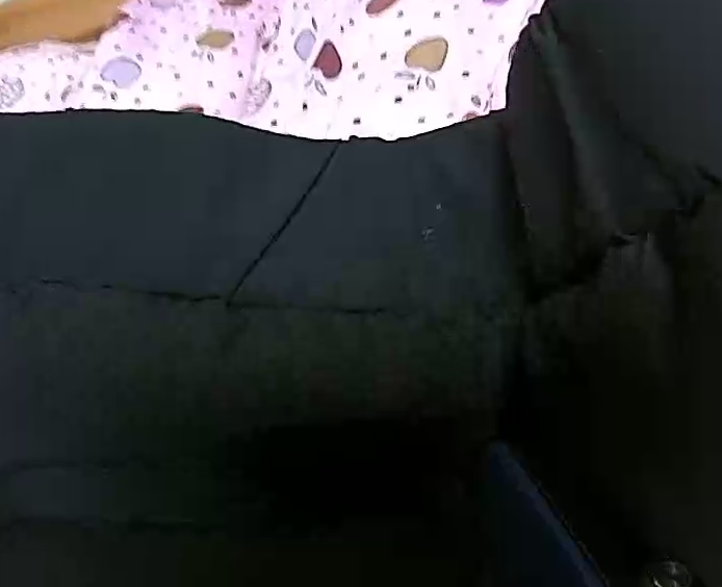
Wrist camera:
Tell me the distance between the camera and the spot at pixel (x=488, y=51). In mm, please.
220 millimetres

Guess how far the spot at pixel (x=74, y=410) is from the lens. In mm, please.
107 millimetres

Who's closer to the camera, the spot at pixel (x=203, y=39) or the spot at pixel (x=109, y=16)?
the spot at pixel (x=203, y=39)

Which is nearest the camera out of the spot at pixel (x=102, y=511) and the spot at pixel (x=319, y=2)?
the spot at pixel (x=102, y=511)

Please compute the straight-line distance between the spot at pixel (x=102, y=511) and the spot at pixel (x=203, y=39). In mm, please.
254 millimetres

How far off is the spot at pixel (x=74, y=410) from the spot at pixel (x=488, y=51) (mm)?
184 millimetres

